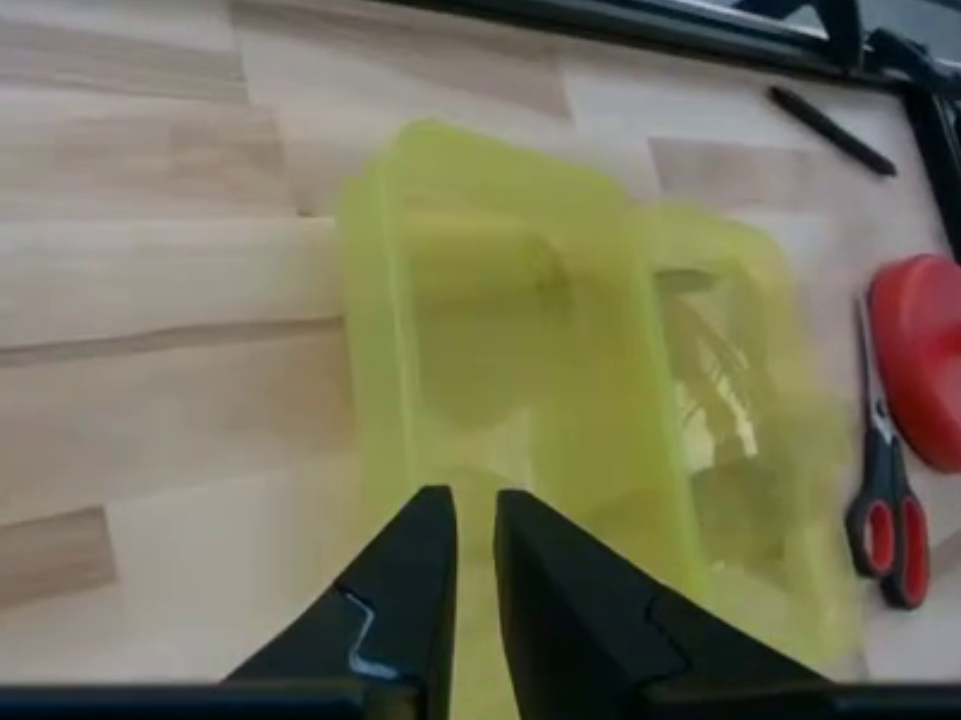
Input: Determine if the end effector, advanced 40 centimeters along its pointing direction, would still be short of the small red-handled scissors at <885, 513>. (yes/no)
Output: no
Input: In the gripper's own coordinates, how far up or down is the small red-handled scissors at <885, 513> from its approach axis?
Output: down 15.6 centimeters
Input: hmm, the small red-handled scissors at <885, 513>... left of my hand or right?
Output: right
